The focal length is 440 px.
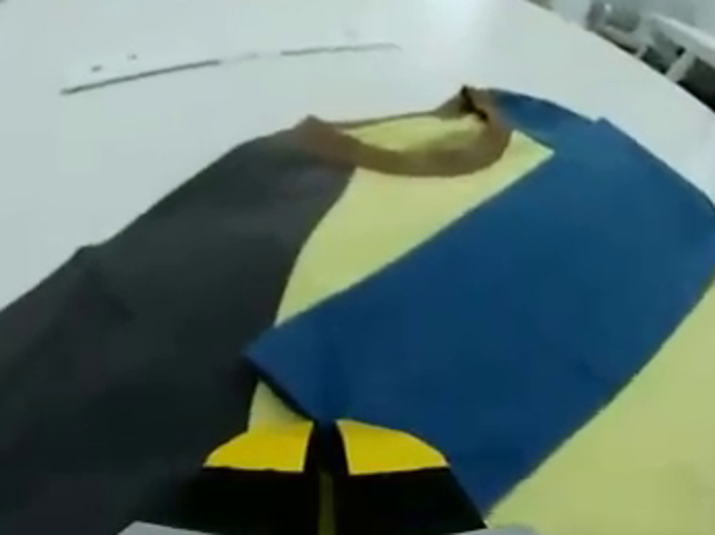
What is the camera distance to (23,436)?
10.3 centimetres

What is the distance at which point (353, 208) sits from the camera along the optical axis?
192mm

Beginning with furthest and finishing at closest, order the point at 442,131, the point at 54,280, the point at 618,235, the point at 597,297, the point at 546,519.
the point at 442,131
the point at 618,235
the point at 597,297
the point at 54,280
the point at 546,519

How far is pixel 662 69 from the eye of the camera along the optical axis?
5.815ft

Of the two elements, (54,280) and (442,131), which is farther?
(442,131)

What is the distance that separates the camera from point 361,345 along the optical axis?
145 mm

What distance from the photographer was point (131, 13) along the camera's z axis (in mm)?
393

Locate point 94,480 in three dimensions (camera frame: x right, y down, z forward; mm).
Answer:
(-74, 63, 100)

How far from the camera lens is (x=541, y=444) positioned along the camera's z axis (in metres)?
0.126

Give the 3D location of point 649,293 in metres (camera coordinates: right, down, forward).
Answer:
(0.141, 0.015, 0.178)

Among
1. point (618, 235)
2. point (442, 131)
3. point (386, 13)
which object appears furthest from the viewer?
point (386, 13)

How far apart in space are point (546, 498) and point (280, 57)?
0.332 metres

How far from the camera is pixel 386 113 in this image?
26.6cm

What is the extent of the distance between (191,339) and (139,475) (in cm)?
5.0

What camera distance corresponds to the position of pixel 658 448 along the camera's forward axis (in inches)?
4.93

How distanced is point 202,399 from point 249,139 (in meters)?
0.141

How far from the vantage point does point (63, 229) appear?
0.166 m

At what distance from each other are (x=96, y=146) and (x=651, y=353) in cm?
29.9

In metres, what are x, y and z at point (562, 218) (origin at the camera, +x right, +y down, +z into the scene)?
(0.105, -0.023, 0.206)

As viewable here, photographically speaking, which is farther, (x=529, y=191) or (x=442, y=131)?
(x=442, y=131)

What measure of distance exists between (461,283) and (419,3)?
0.484 metres

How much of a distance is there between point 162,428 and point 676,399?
0.191 meters

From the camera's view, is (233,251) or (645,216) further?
(645,216)
